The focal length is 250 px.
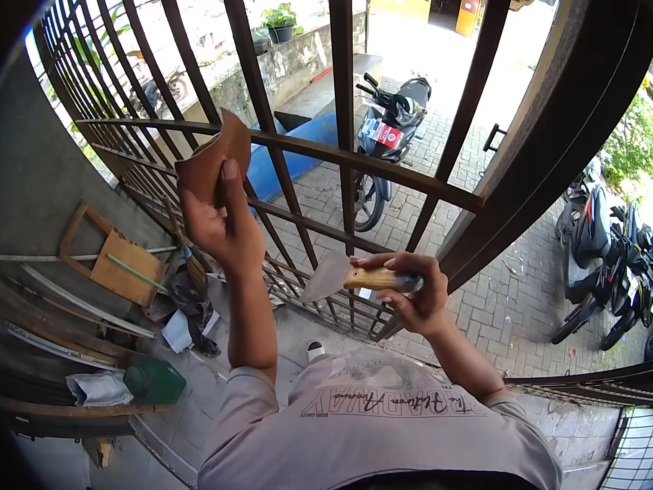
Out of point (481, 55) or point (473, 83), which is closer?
point (481, 55)

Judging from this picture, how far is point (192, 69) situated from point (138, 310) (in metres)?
1.763

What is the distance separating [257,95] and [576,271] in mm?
2489

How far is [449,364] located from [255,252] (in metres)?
0.330

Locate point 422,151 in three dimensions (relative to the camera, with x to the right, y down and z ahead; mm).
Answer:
(1014, -1012, 2421)

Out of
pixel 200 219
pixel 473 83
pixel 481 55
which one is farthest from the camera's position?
pixel 200 219

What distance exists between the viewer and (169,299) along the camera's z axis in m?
1.438

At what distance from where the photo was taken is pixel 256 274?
276 millimetres

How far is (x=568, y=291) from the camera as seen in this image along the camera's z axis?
1.299 metres

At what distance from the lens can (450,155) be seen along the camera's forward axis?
21.1 centimetres

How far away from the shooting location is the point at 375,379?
0.312 m

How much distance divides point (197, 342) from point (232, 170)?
1545 mm

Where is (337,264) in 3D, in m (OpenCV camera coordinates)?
(0.015, 0.028, 0.362)

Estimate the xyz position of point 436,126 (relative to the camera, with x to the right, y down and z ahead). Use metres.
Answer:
(1.370, -1.531, 2.738)

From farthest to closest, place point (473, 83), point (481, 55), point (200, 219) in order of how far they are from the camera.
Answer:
point (200, 219), point (473, 83), point (481, 55)

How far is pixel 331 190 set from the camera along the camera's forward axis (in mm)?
2189

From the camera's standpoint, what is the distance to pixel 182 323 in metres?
1.337

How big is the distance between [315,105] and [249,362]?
7.902 ft

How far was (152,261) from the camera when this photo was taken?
1.485 meters

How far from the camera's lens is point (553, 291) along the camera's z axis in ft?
5.105

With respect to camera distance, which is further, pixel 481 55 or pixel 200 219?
pixel 200 219

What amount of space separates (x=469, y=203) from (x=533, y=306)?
2.095m
